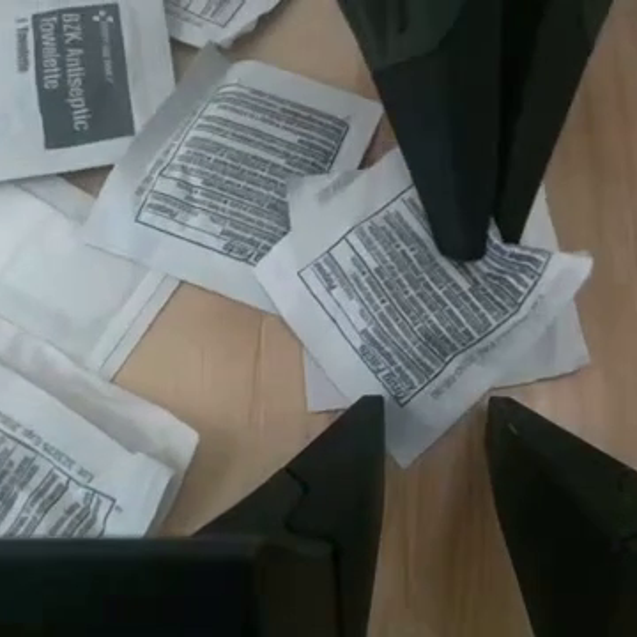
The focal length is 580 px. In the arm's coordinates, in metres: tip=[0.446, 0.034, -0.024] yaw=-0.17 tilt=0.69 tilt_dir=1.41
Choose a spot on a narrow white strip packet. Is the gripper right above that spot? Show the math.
Narrow white strip packet: at (253, 126)
Spot straight below the gripper: (452, 416)
Offset right in the picture ≈ -0.042 m
Offset up in the picture ≈ 0.063 m
Picture right, in the arm's axes = (cos(yaw), sin(yaw)) = (cos(-0.17), sin(-0.17)) = (0.986, -0.169)
Picture up, in the arm's axes = (-sin(yaw), cos(yaw)) = (0.169, 0.986)
Move = offset right · picture right + offset up · picture up = -0.042 · (0.986, -0.169) + 0.063 · (0.169, 0.986) = (-0.031, 0.069) m
Goal = tip + move = (0.446, 0.034) + (-0.031, 0.069) = (0.415, 0.103) m
Distance to move = √((-0.031)² + 0.069²) = 0.076 m
Lined up (within 0.02 m)? 0.076 ≥ 0.02, so no
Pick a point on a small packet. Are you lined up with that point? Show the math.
Small packet: at (46, 69)
Spot straight below the gripper: (452, 416)
Offset right in the picture ≈ -0.090 m
Offset up in the picture ≈ 0.078 m
Picture right, in the arm's axes = (cos(yaw), sin(yaw)) = (cos(-0.17), sin(-0.17)) = (0.986, -0.169)
Picture up, in the arm's axes = (-sin(yaw), cos(yaw)) = (0.169, 0.986)
Move = offset right · picture right + offset up · picture up = -0.090 · (0.986, -0.169) + 0.078 · (0.169, 0.986) = (-0.076, 0.092) m
Goal = tip + move = (0.446, 0.034) + (-0.076, 0.092) = (0.370, 0.126) m
Distance to move = √((-0.076)² + 0.092²) = 0.119 m
Lined up (within 0.02 m)? 0.119 ≥ 0.02, so no
